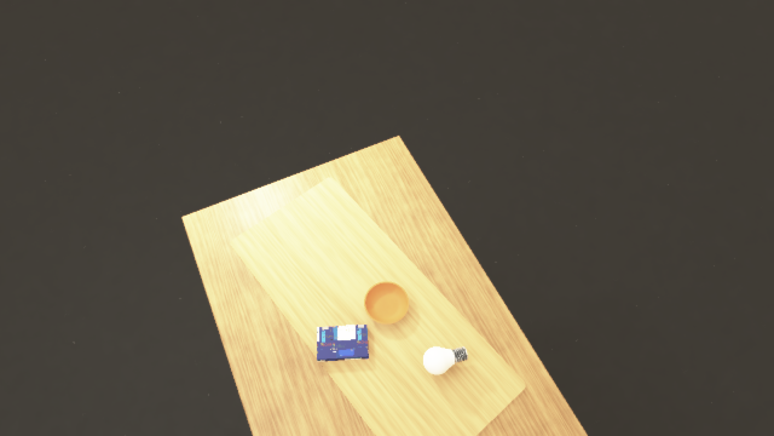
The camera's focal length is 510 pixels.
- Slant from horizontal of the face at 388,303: 0 deg
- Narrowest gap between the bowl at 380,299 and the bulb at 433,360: 7.7 cm
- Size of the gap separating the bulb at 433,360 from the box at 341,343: 10.0 cm
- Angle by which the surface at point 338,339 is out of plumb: 90 deg
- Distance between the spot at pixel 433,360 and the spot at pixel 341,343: 17.4 cm
